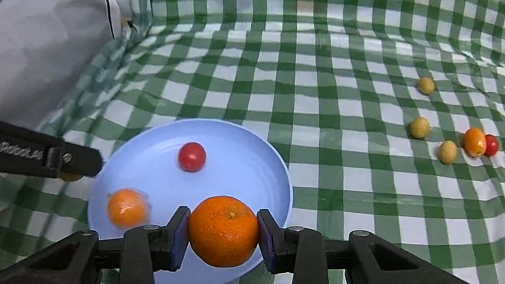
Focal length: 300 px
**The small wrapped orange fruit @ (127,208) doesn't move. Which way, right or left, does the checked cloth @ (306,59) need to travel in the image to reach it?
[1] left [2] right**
1

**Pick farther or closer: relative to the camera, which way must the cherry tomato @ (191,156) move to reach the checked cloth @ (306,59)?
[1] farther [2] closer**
1

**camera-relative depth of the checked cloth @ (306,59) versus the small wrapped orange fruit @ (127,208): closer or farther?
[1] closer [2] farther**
2

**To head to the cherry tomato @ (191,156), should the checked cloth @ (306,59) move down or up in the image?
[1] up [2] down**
2

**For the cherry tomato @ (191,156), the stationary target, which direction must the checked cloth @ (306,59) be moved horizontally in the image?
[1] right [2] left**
2

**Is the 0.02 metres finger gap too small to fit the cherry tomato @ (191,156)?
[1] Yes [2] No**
1

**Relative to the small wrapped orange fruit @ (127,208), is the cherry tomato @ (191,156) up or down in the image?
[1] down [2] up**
2

